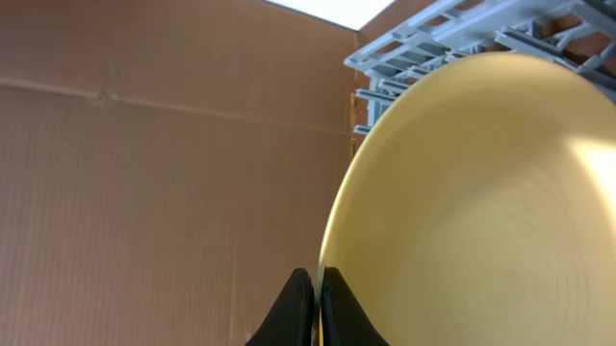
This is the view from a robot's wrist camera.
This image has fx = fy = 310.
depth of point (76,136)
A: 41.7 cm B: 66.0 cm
A: 41.7 cm
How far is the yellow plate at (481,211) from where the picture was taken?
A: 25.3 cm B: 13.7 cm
B: 13.7 cm
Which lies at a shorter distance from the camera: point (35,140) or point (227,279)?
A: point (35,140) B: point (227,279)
A: point (35,140)
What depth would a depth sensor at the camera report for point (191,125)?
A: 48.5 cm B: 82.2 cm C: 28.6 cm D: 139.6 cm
A: 48.5 cm
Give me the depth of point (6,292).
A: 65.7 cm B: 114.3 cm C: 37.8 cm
C: 37.8 cm
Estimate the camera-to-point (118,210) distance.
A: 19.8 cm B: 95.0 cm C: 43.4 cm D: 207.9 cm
C: 43.4 cm
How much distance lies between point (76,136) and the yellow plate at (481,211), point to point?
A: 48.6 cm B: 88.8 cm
A: 48.6 cm
